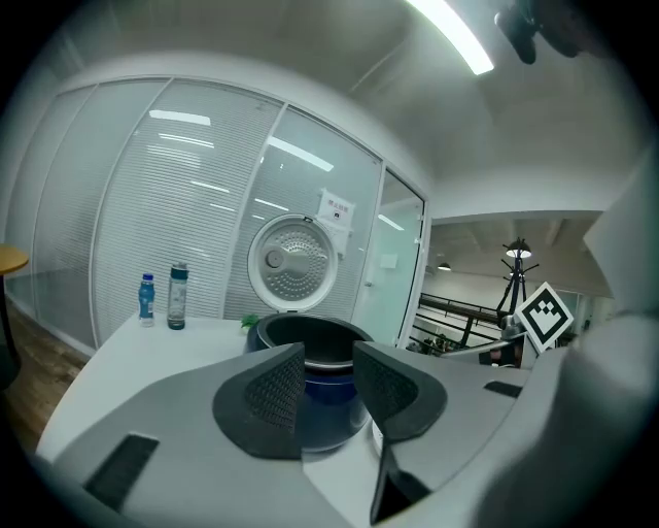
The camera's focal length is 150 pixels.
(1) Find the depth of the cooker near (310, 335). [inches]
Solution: That's 15.7 inches.
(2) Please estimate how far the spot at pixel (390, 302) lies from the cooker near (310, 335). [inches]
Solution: Approximately 76.9 inches.
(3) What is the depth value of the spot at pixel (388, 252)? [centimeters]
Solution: 186.3 centimeters, roughly.
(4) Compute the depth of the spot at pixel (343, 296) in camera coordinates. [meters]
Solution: It's roughly 1.377 meters from the lens.
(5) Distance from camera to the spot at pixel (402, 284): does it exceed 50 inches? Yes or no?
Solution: yes
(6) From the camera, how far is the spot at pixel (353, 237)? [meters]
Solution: Looks like 1.365 meters.
